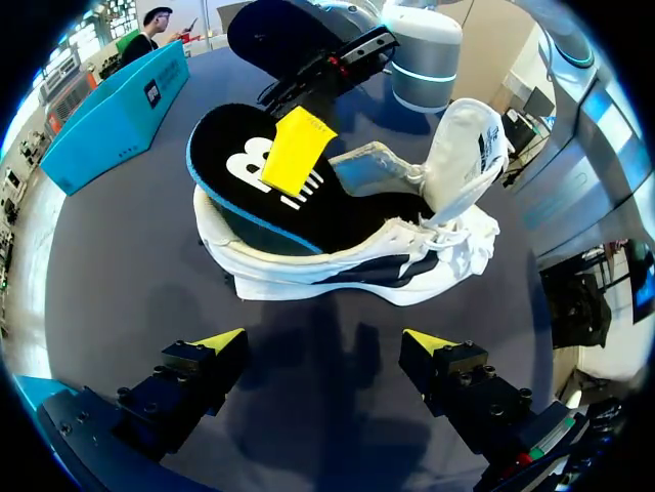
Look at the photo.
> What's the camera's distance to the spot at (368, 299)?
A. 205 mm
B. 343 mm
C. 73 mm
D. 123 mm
A
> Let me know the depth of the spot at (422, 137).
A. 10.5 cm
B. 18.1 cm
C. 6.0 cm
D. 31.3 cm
D
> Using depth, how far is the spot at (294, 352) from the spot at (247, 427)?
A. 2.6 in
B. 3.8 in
B
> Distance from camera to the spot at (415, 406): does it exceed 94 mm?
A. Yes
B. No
A
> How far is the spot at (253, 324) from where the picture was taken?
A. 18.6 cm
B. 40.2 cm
A
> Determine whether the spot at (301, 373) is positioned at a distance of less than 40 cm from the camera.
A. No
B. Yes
B
